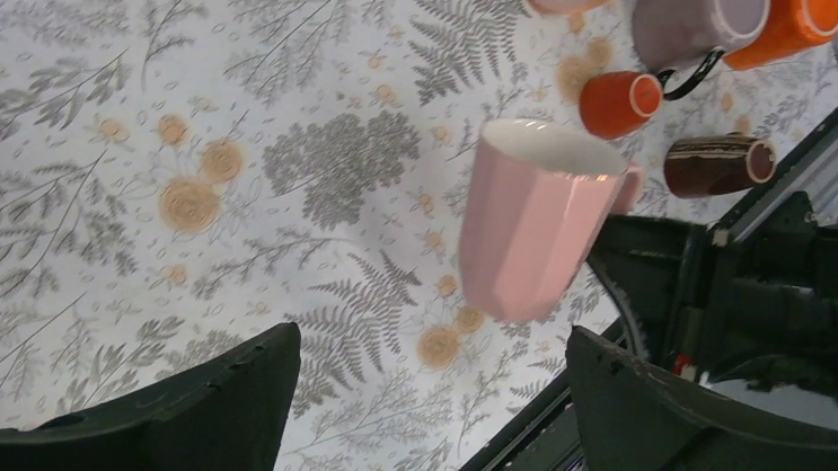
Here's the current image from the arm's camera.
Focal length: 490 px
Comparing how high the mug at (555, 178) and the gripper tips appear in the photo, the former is higher.
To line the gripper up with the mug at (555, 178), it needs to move 6.0 centimetres to the right.
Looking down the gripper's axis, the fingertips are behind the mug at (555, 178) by 10.4 centimetres.
